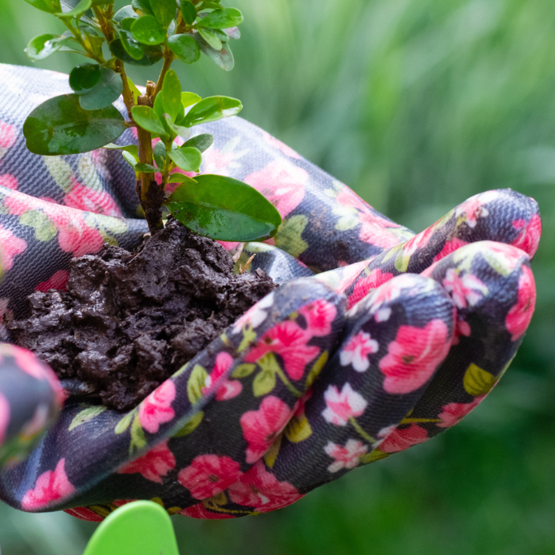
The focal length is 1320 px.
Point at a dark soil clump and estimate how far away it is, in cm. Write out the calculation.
Position in the image: (137, 315)
Opposite edges: (39, 358), (262, 270)
Size in the image = sqrt((262 - 39)^2 + (358 - 270)^2) = 240 px
True size: about 5.1 cm
Depth = focal length * true size / size in the image = 1320 * 5.1 / 240 = 28.0 cm
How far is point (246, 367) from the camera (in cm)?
24.8
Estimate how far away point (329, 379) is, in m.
0.25
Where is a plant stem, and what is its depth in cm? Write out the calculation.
Position in the image: (146, 156)
Opposite edges: (119, 61), (156, 231)
Size in the image = sqrt((156 - 119)^2 + (231 - 61)^2) = 174 px
True size: about 3.8 cm
Depth = focal length * true size / size in the image = 1320 * 3.8 / 174 = 28.8 cm
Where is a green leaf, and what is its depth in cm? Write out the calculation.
Position in the image: (223, 209)
Opposite edges: (168, 196), (281, 222)
Size in the image = sqrt((281 - 168)^2 + (222 - 196)^2) = 116 px
True size: about 2.3 cm
Depth = focal length * true size / size in the image = 1320 * 2.3 / 116 = 26.2 cm
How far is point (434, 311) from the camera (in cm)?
23.7
